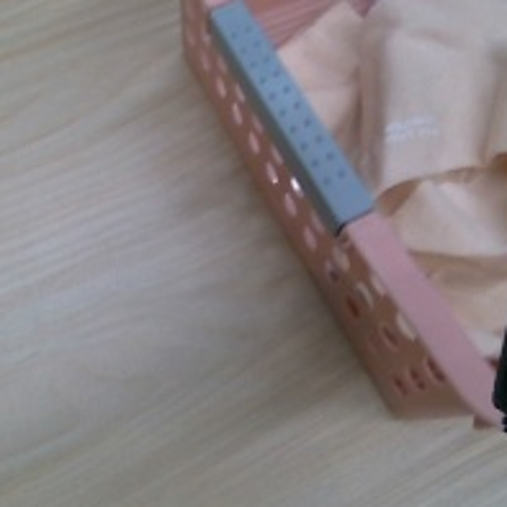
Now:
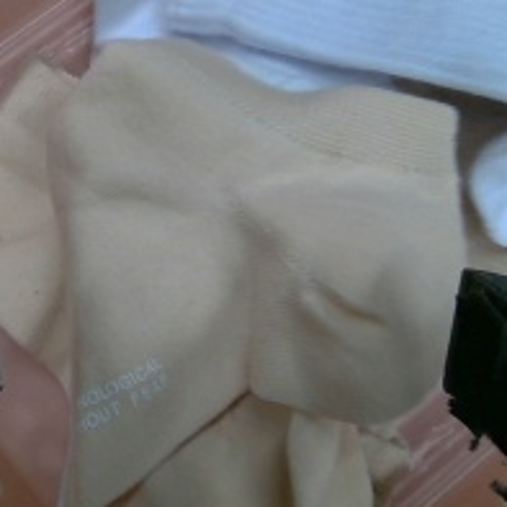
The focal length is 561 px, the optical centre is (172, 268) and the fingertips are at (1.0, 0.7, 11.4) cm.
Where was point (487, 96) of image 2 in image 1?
out of view
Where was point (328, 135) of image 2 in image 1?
out of view
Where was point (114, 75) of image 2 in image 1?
out of view
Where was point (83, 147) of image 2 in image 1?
[400, 11]
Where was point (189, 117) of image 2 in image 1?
out of view
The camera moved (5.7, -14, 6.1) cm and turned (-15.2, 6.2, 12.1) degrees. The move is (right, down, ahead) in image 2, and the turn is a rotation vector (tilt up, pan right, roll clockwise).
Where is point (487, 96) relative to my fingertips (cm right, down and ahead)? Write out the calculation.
Match in image 1: out of view, so can't triangulate
Depth: about 12.4 cm
Right of the camera = (x - centre x) * depth / focal length = (487 - 172) * 12.4 / 561 = 7.0 cm
Down from the camera = (y - centre y) * depth / focal length = (96 - 268) * 12.4 / 561 = -3.8 cm
From the fingertips = (right, down, depth) - fingertips = (7.0, -3.8, 12.4) - (1.0, 0.7, 11.4) = (6.0, -4.5, 1.0) cm
Between the fingers? no
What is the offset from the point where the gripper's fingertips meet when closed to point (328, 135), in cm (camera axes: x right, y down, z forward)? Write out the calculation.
Match in image 1: out of view, so can't triangulate
Depth: about 12.3 cm
Right of the camera = (x - centre x) * depth / focal length = (328 - 172) * 12.3 / 561 = 3.4 cm
Down from the camera = (y - centre y) * depth / focal length = (135 - 268) * 12.3 / 561 = -2.9 cm
From the fingertips = (right, down, depth) - fingertips = (3.4, -2.9, 12.3) - (1.0, 0.7, 11.4) = (2.4, -3.6, 0.9) cm
Between the fingers? no
